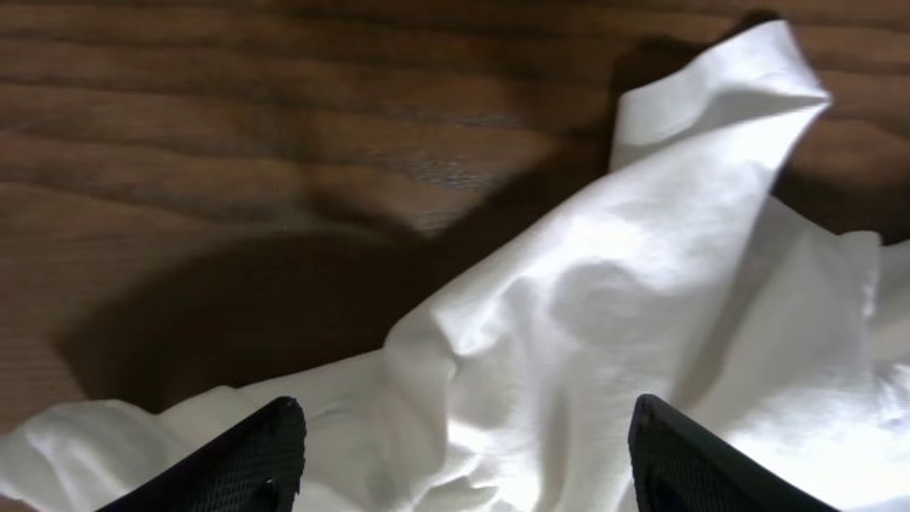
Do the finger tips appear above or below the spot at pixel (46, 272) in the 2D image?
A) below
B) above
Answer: A)
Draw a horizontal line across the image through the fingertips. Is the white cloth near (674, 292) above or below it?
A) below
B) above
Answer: B)
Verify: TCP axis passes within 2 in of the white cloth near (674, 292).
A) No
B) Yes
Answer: A)
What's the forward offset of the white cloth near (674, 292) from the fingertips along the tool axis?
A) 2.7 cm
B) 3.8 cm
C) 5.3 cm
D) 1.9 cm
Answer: C)
